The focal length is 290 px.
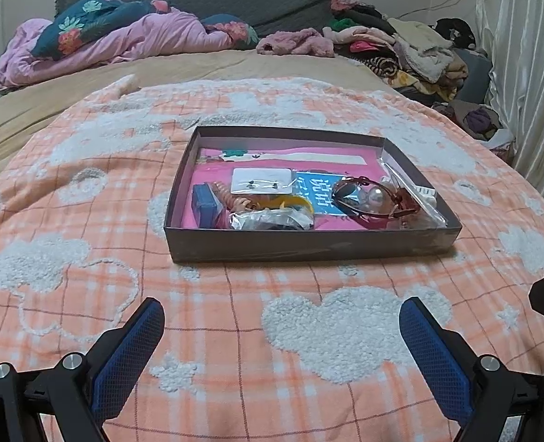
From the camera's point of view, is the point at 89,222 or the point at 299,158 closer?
the point at 89,222

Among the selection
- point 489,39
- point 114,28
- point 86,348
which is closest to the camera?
point 86,348

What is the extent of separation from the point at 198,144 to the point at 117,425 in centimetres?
37.4

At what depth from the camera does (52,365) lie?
158mm

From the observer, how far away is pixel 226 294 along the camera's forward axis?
0.234 m

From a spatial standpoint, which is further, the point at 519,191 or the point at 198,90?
the point at 198,90

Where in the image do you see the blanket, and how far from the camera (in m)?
(234, 346), 0.200 m

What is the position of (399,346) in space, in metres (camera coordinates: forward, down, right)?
(0.209, 0.106, 0.106)

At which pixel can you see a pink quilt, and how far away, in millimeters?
(116,41), 1085 millimeters

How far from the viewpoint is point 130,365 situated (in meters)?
0.077

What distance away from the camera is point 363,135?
436 mm

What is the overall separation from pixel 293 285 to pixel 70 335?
0.652ft

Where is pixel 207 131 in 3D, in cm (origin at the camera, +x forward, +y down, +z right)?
(40.7, -13.2, -9.6)

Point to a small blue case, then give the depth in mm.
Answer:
(205, 201), 272 mm

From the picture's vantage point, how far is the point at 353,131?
1.792 feet

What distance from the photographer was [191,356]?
0.190 m

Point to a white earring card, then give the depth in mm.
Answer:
[263,181], 307 mm

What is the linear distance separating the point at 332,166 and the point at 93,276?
0.340 meters

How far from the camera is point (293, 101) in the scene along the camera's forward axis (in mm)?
657

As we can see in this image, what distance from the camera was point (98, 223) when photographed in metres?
0.279

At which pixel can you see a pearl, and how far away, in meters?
(375,199), 0.299 meters

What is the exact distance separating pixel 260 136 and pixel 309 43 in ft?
4.205

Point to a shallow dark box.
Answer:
[309, 245]
